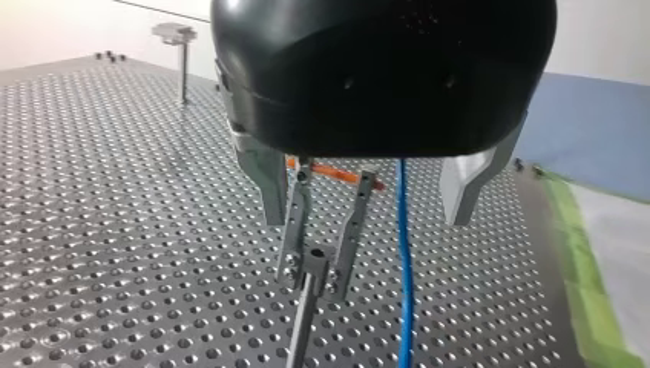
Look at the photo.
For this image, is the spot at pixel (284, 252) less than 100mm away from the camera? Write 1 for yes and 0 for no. 0
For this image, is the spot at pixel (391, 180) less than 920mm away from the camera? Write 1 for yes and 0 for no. 1
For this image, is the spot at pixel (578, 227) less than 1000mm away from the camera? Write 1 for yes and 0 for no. 1
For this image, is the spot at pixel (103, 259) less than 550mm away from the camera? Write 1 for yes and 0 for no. 1
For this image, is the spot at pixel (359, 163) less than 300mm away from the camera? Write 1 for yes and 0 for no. 0
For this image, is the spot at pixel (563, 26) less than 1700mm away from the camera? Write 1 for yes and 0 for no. 1
